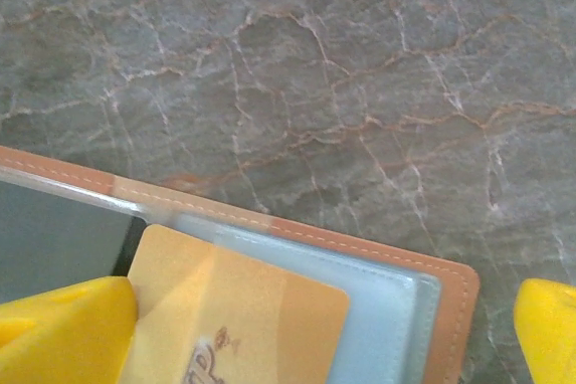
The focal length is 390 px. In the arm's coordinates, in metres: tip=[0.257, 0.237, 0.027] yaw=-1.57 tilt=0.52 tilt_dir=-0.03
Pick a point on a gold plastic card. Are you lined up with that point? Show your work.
Gold plastic card: pixel (235, 317)
Going straight down, the gripper lands at: (325, 291)
Offset right in the picture ≈ -0.023 m
Offset up in the picture ≈ -0.006 m
Picture right, in the arm's axes = (cos(yaw), sin(yaw)) = (cos(-1.57), sin(-1.57)) = (0.001, -1.000)
Picture up, in the arm's axes = (-sin(yaw), cos(yaw)) = (1.000, 0.001)
Move = offset right × picture right + offset up × picture up = -0.023 × (0.001, -1.000) + (-0.006) × (1.000, 0.001) = (-0.006, 0.023) m
New position = tip + move = (0.257, 0.237) + (-0.006, 0.023) = (0.251, 0.260) m
Length of the move = √((-0.006)² + 0.023²) = 0.024 m
Lined up (within 0.02 m)? 0.024 ≥ 0.02, so no
